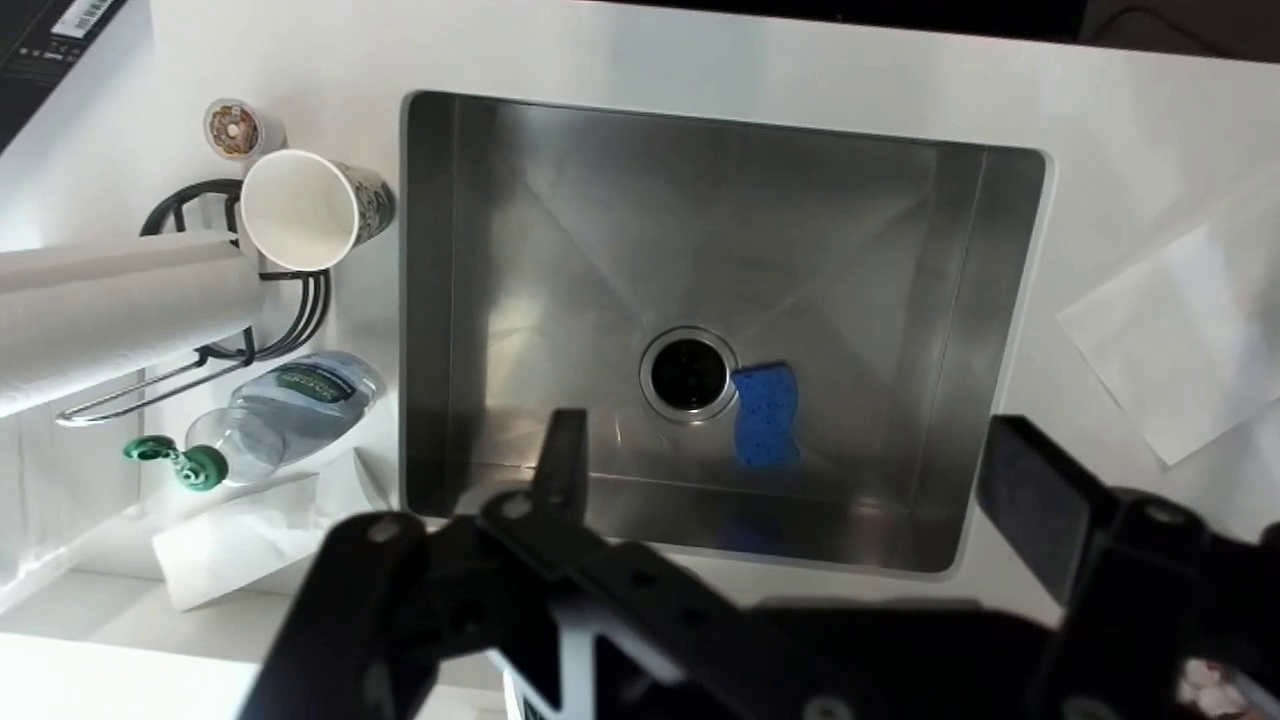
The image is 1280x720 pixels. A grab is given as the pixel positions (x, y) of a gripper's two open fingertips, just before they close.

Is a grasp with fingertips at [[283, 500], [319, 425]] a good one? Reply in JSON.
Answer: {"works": false, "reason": "slips"}

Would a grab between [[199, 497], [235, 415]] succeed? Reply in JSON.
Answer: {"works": true}

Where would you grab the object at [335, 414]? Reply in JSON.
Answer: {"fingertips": [[170, 400], [232, 500]]}

